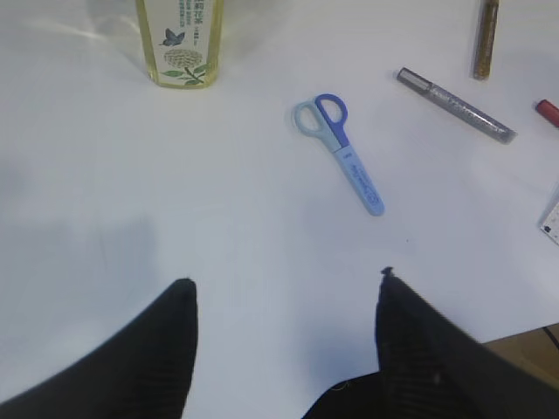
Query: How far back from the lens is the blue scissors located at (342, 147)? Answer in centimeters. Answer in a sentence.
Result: The distance between the lens and the blue scissors located at (342, 147) is 38.6 cm.
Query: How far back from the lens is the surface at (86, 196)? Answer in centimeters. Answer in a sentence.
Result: The distance between the lens and the surface at (86, 196) is 33.8 cm.
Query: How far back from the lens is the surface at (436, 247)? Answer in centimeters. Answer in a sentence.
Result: The distance between the lens and the surface at (436, 247) is 38.6 cm.
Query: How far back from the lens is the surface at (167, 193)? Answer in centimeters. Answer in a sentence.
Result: The distance between the lens and the surface at (167, 193) is 35.1 cm.
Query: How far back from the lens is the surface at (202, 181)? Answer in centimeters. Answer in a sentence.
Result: The distance between the lens and the surface at (202, 181) is 36.0 cm.
